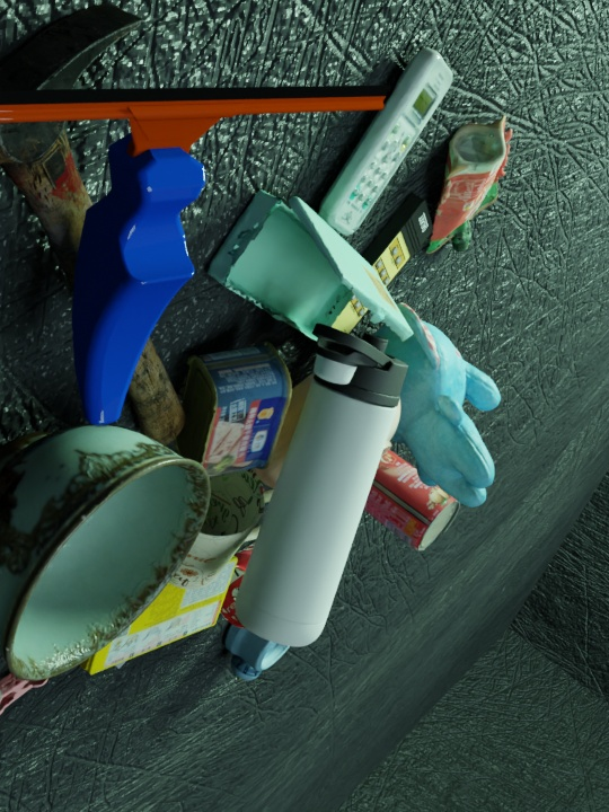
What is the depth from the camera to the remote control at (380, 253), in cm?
84.9
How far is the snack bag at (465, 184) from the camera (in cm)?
88.4
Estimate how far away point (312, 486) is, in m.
0.705
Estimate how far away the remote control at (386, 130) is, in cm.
71.6
